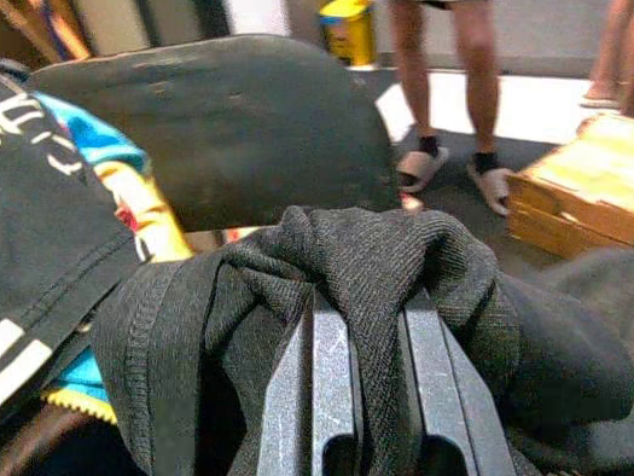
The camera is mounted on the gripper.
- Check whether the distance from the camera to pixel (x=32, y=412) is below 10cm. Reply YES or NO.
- NO.
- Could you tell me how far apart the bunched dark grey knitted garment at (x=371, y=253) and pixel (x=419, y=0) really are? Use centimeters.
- The segment joining the bunched dark grey knitted garment at (x=371, y=253) and pixel (x=419, y=0) has a length of 114.6cm.
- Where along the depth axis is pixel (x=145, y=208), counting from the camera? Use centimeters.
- Measured from the camera, pixel (x=145, y=208) is 27.0cm away.
